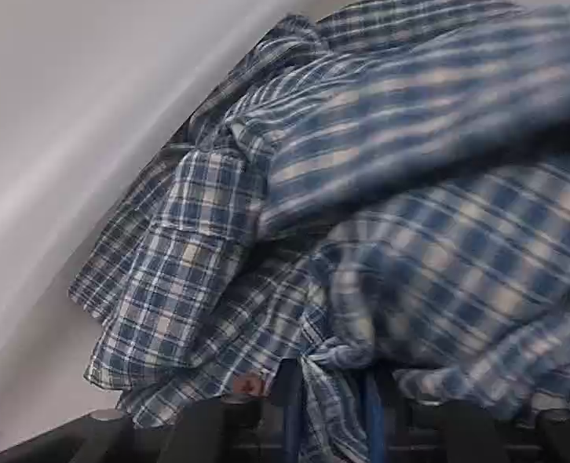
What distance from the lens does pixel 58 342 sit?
325 mm

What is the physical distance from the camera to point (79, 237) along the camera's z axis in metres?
0.307

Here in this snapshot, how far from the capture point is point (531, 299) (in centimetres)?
12.9

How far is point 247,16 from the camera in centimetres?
34.0

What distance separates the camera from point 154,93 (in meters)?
0.327

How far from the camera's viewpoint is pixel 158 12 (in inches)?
13.58

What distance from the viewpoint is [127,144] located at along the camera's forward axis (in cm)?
31.3
